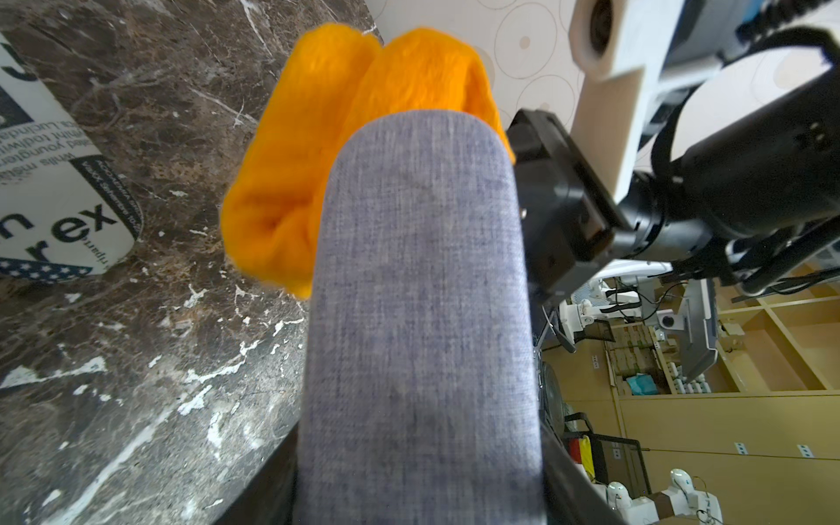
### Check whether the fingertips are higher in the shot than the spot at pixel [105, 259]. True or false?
false

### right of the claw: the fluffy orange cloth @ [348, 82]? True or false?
false

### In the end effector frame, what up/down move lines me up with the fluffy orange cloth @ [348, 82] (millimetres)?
95 up

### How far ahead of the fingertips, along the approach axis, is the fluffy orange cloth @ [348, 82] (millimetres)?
82

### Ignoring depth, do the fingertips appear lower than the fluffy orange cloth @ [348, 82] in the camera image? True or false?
true

